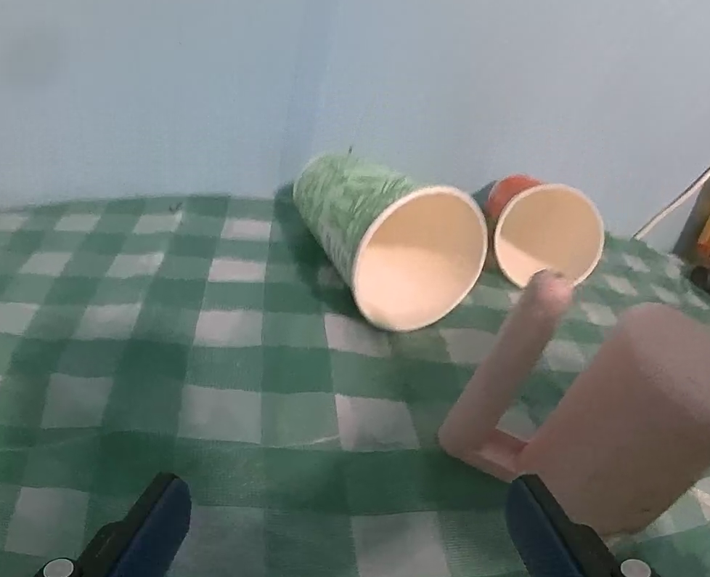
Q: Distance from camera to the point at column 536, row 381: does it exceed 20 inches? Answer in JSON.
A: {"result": false}
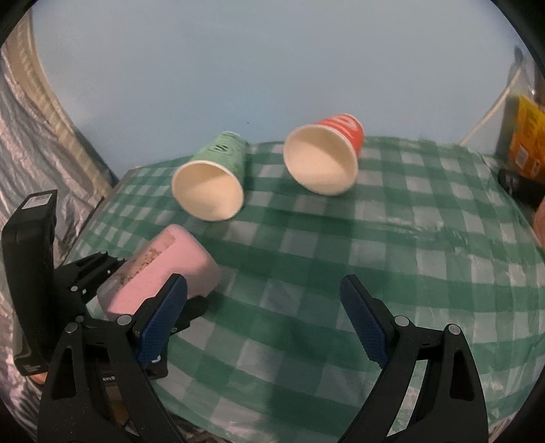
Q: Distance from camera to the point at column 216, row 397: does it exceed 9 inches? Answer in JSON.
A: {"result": false}
